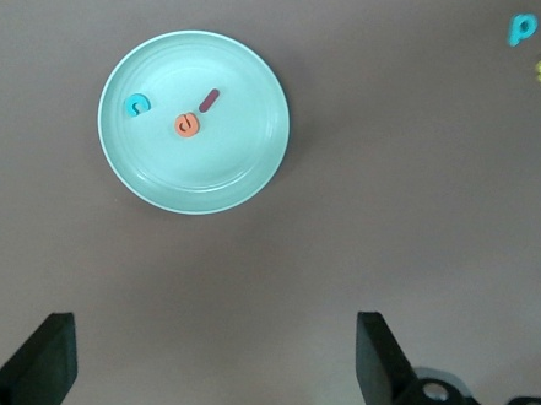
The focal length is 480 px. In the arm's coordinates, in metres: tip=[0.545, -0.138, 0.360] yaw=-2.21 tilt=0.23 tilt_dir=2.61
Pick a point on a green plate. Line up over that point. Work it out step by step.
Green plate: at (221, 174)
Where the gripper would land: (229, 96)
Error right in the picture ≈ -0.011 m
Error up in the picture ≈ -0.088 m
Picture right, in the arm's axes = (cos(yaw), sin(yaw)) = (cos(-2.21), sin(-2.21)) = (-0.597, -0.803)
Picture up, in the arm's axes = (-sin(yaw), cos(yaw)) = (0.803, -0.597)
Move = error right * picture right + error up * picture up = -0.011 * (-0.597, -0.803) + (-0.088) * (0.803, -0.597) = (-0.064, 0.061) m
New position = tip + move = (0.545, -0.138) + (-0.064, 0.061) = (0.481, -0.077) m
Distance to move = sqrt((-0.064)^2 + 0.061^2) = 0.088 m
Lined up before moving (within 0.02 m)? 0.088 >= 0.02, so no
